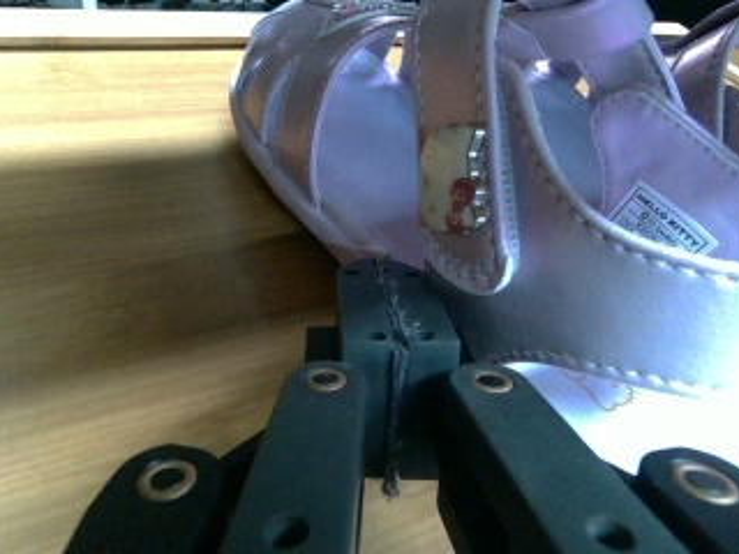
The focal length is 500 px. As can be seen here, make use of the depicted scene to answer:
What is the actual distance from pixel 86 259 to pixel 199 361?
0.128 ft

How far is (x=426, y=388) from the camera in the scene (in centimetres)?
8.1

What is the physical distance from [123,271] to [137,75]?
8.7cm

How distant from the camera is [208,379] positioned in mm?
104

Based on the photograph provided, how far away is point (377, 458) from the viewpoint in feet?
0.272

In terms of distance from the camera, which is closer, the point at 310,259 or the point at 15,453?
the point at 15,453

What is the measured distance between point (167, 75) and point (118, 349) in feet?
0.365

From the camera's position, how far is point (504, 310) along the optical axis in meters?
0.087

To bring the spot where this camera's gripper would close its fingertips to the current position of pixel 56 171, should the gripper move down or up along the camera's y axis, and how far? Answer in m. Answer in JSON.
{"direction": "up", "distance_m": 0.036}

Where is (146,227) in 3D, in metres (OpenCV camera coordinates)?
(-0.057, -0.013, 0.125)

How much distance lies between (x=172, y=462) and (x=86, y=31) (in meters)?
0.172

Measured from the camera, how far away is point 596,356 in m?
0.081

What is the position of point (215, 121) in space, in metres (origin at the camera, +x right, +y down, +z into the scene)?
(-0.050, -0.051, 0.161)

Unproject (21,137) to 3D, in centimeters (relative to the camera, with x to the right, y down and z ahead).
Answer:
(-9.8, -3.9, 13.4)

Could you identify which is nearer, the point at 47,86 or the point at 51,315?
the point at 51,315

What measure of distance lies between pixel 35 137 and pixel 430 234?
0.390 ft

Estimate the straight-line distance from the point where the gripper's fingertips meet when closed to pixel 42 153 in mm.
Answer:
103

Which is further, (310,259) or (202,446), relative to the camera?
(310,259)

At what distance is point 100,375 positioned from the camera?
9.8cm

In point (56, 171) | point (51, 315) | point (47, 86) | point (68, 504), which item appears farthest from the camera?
point (47, 86)

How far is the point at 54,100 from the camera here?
0.483ft

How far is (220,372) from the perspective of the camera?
0.105 metres

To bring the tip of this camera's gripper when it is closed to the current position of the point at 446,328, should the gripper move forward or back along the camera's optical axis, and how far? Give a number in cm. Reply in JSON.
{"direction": "back", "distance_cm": 3.0}

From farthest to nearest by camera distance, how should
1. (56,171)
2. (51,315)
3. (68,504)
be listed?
(56,171)
(51,315)
(68,504)

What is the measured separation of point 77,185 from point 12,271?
3.1 cm

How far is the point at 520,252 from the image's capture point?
0.272 ft

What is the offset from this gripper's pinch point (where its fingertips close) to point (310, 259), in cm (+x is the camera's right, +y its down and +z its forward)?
(-1.6, -1.2, 0.4)
